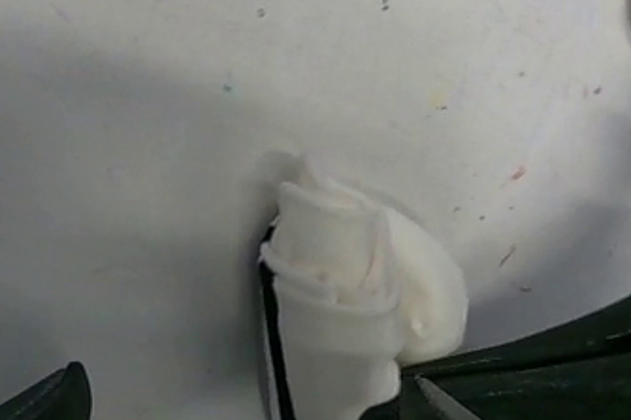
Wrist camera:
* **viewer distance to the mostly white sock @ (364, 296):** 17.0 cm
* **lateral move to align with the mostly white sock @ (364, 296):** 2.7 cm to the right
